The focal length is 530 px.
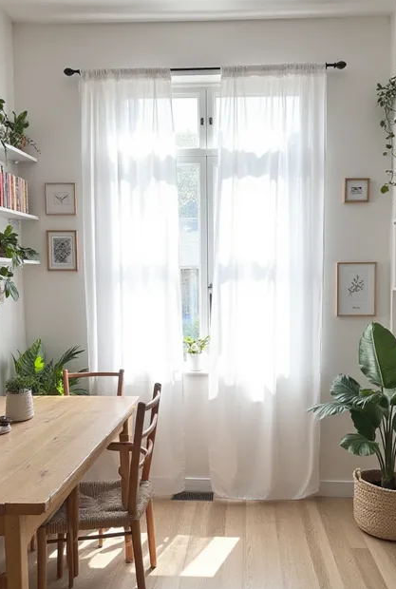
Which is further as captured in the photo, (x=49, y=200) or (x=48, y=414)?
(x=49, y=200)

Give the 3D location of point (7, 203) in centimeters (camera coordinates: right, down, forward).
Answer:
(-108, -51, 302)

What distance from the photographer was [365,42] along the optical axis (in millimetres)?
3326

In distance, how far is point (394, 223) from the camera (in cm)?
329

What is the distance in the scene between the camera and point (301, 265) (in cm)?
329

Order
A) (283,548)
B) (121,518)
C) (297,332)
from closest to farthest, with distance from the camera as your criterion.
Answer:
1. (121,518)
2. (283,548)
3. (297,332)

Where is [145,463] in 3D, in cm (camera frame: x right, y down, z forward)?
(-24, 78, 244)

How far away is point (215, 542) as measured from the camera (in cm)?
284

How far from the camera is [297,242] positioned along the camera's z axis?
3293 mm

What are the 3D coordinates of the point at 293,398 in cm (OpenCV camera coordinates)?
(61, 66, 334)

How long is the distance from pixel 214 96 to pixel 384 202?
1313mm

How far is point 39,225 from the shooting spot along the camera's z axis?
11.4ft

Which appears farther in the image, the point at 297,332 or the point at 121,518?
the point at 297,332

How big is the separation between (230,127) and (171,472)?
2.21 m

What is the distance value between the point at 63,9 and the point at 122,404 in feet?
7.88

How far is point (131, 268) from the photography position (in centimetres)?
337

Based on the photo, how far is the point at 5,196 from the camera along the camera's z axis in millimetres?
2985

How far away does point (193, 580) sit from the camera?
97.5 inches

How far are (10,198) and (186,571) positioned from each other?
2212mm

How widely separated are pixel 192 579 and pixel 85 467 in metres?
0.98

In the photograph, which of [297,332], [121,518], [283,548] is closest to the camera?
[121,518]

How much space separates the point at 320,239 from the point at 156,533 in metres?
1.97
